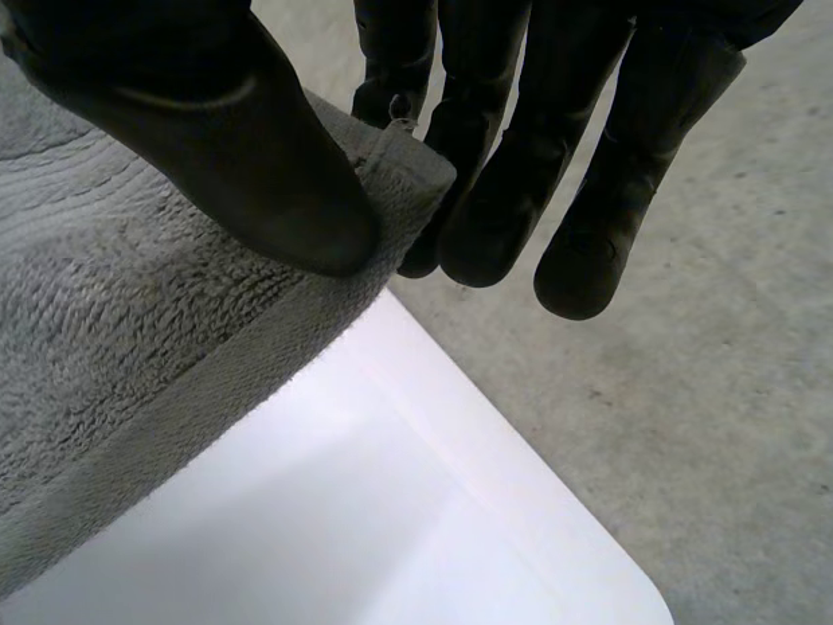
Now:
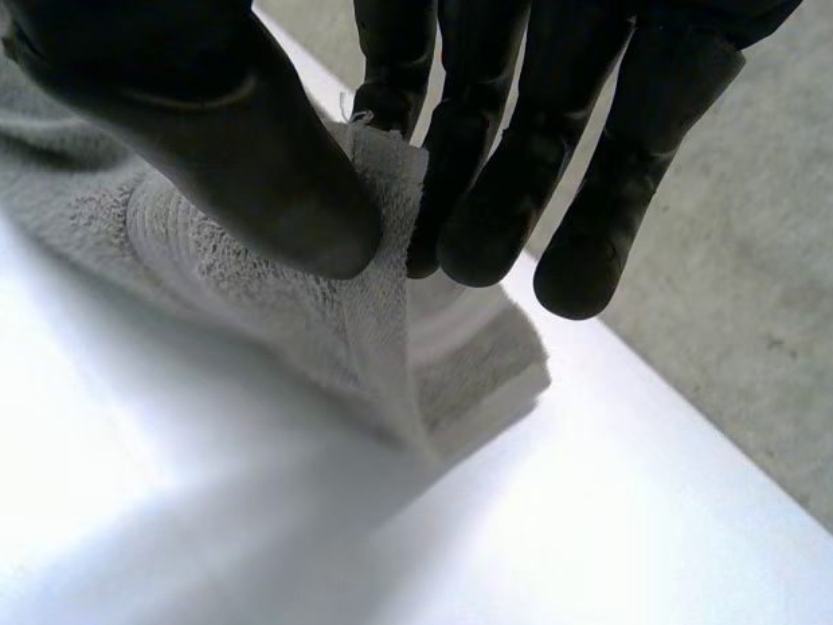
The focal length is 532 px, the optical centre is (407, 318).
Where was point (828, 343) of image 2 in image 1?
[635, 396]
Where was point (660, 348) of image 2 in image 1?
[505, 392]
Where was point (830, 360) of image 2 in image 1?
[637, 412]
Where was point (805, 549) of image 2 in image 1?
[602, 577]
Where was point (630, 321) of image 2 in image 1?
[481, 367]
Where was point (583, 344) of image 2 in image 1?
[429, 390]
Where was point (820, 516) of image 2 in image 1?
[626, 545]
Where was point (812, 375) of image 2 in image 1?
[623, 423]
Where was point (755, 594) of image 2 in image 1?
out of view
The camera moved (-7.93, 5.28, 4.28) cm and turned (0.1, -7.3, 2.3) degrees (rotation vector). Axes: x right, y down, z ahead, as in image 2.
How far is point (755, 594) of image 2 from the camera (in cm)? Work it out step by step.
In image 1: out of view, so can't triangulate
Depth ≈ 38.6 cm
